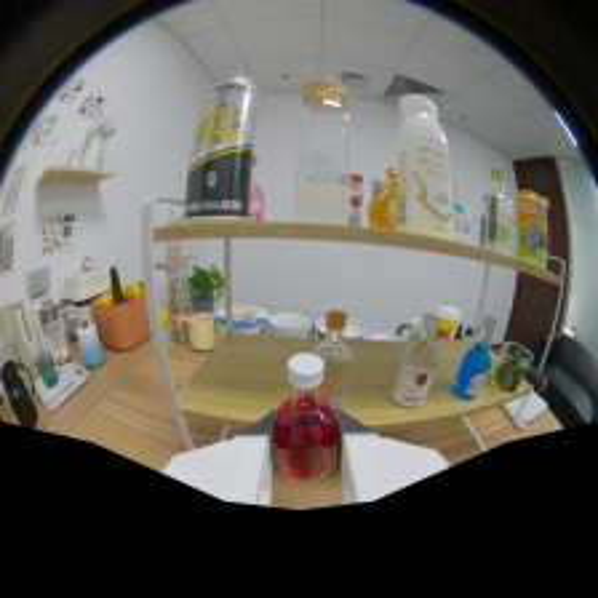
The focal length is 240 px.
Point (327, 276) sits 2016 mm from the camera.
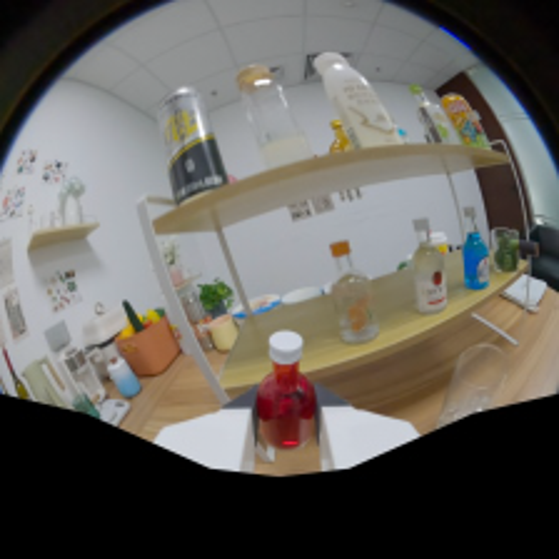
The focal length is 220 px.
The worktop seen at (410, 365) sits 318 mm from the camera.
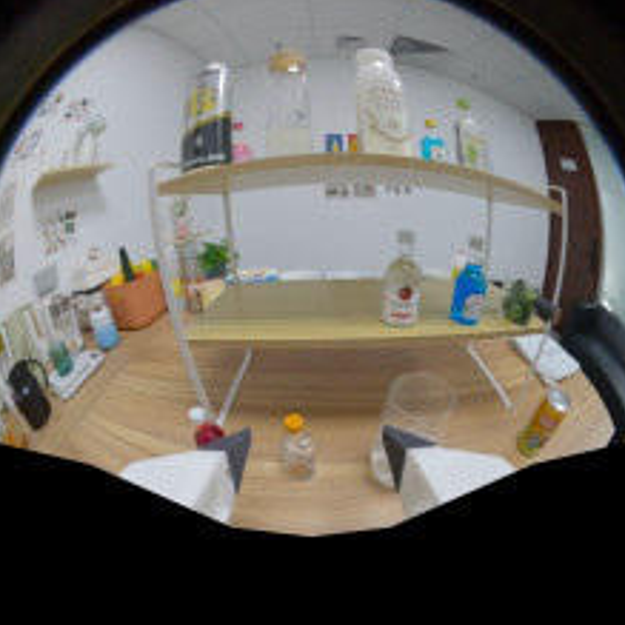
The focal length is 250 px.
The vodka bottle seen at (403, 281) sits 231 mm from the camera.
